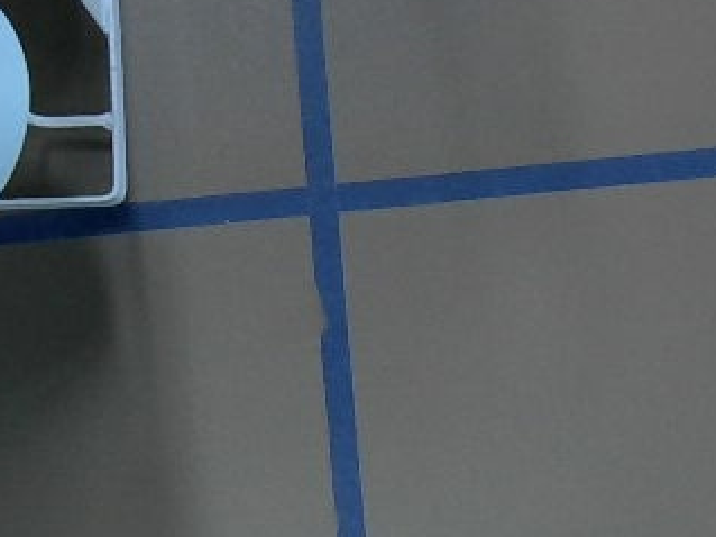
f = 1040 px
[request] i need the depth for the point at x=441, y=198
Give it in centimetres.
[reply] Depth: 35.7 centimetres.
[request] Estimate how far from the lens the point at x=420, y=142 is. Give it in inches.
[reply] The point at x=420, y=142 sits about 14.1 inches away.
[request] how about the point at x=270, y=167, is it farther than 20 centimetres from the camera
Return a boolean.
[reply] True
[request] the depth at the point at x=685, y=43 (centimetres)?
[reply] It's roughly 36.3 centimetres from the lens.
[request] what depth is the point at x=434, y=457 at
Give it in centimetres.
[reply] It's roughly 35.3 centimetres from the lens.
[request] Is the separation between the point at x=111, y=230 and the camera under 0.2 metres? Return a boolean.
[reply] False
